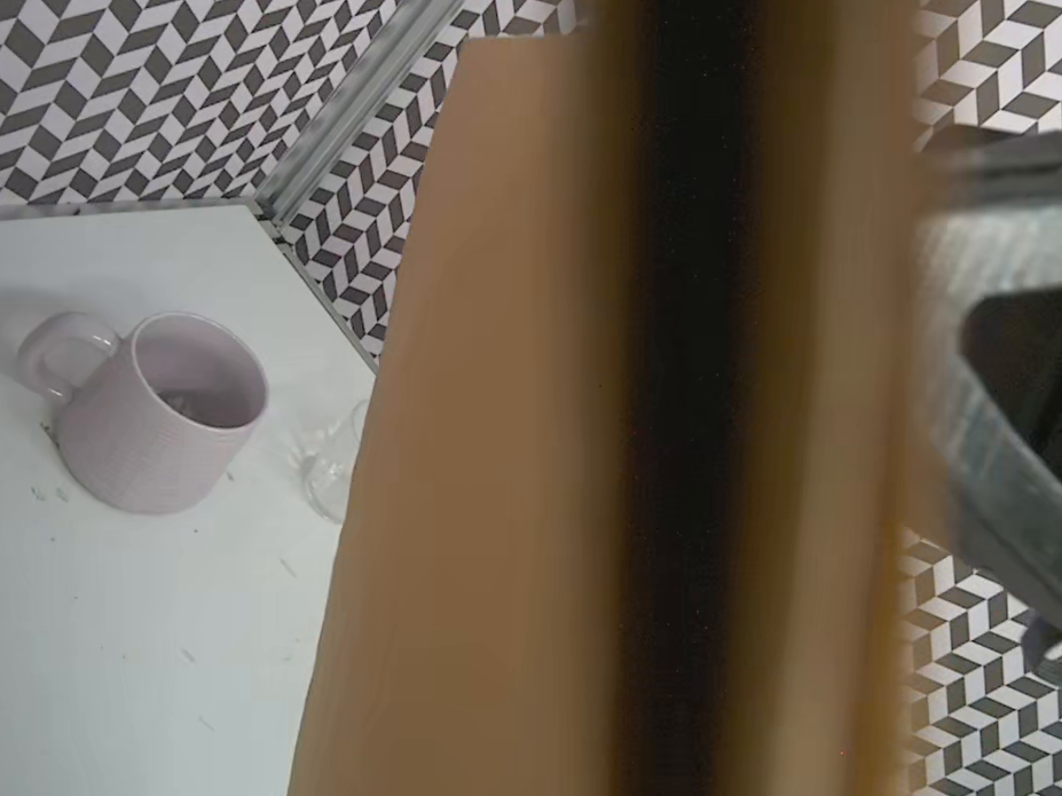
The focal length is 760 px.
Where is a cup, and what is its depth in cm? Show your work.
Location: (152, 425)
Endpoints: (141, 513), (143, 321)
Apparent size = sqrt((143 - 141)^2 + (513 - 321)^2) = 192 px
True size ≈ 11.6 cm
Depth = focal length * true size / apparent size = 760 * 11.6 / 192 = 45.9 cm
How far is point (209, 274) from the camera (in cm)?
66.5
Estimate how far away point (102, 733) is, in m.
0.414
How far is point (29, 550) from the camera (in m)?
0.441
